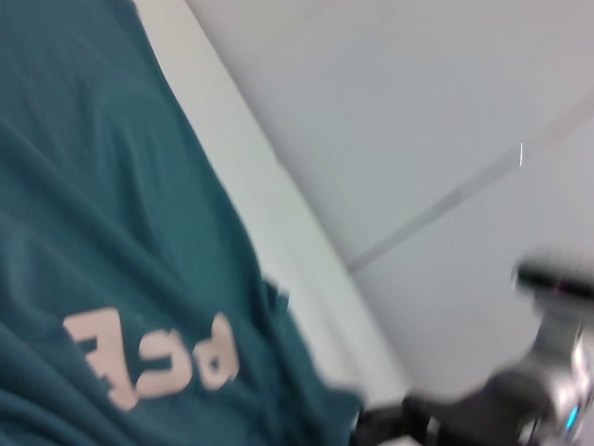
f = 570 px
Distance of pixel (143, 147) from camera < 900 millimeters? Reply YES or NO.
YES.
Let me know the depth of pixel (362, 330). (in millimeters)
884 millimeters.
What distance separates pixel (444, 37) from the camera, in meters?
0.89 meters.
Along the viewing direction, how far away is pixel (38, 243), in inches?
11 inches.
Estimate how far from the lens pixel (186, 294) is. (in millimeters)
407 millimeters.
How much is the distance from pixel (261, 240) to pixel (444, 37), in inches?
18 inches.
